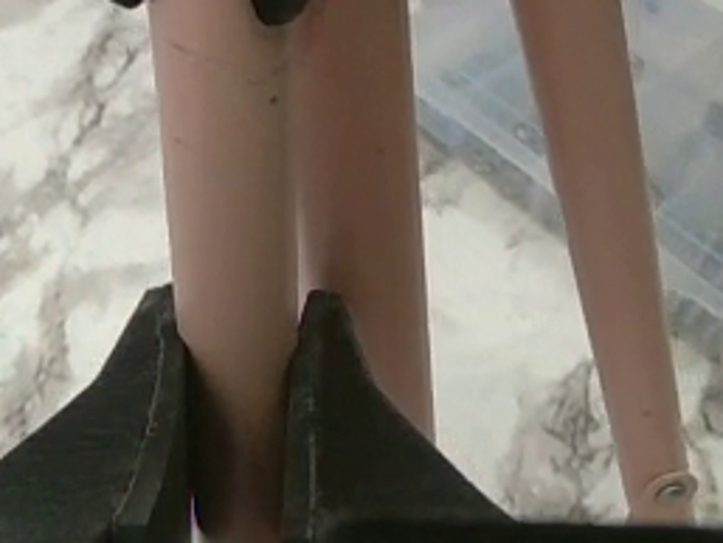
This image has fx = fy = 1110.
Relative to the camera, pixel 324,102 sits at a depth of 132 mm.
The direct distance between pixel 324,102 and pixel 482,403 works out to 316 mm.
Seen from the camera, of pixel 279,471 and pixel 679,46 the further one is pixel 679,46.
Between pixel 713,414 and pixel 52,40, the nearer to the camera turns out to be pixel 713,414.
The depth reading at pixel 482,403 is 435 mm.
